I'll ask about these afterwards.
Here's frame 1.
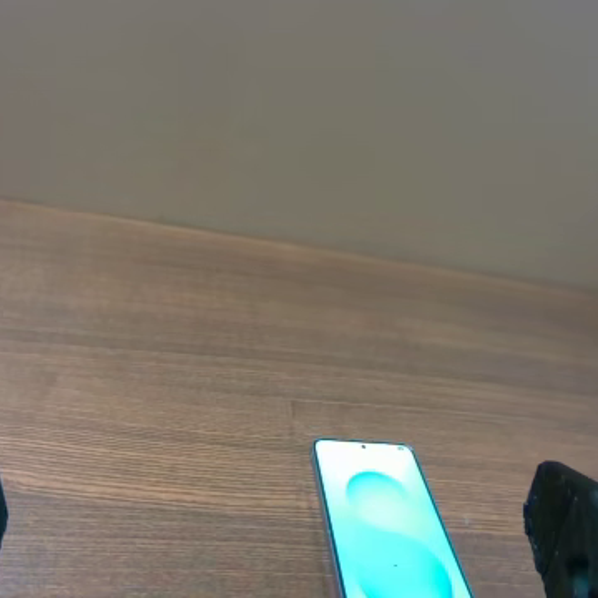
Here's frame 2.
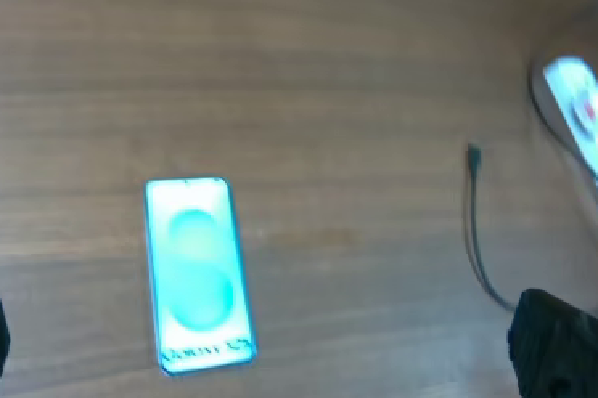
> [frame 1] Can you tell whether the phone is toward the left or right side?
right
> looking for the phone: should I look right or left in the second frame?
left
